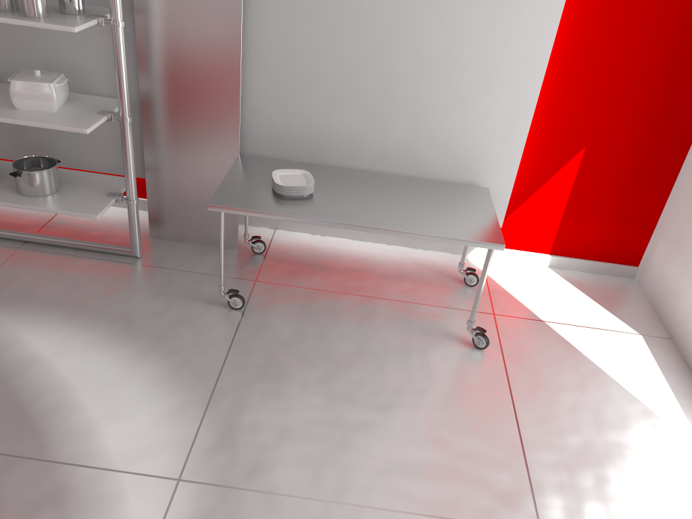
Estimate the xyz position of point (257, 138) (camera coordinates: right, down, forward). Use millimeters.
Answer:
(-543, -746, 3687)

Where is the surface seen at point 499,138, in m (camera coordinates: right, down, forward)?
(0.91, -0.72, 3.56)

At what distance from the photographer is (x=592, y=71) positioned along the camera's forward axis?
361 centimetres

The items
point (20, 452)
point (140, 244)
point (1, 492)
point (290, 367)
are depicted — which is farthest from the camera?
point (140, 244)

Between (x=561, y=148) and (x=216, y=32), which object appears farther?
(x=561, y=148)

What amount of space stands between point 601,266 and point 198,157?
287 centimetres

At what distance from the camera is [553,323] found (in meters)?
3.72

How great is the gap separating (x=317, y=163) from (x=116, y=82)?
4.02ft

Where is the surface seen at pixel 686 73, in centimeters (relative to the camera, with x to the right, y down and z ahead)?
(203, -111, 358)

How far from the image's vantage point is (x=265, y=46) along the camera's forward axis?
11.2 ft

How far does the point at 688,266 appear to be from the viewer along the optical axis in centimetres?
364

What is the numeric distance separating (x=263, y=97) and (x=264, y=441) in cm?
198

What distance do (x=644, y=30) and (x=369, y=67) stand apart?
1613 mm

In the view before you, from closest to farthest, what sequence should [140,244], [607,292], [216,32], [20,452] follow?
[20,452] → [216,32] → [140,244] → [607,292]

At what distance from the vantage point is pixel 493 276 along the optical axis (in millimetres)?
4117

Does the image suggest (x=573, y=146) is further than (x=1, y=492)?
Yes

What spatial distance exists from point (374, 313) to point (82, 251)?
1895 millimetres

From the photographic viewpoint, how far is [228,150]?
3670 millimetres

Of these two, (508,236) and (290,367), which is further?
(508,236)

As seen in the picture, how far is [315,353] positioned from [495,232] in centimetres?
115

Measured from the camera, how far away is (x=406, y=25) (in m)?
3.28

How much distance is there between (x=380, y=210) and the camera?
128 inches

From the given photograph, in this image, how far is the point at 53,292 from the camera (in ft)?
11.2
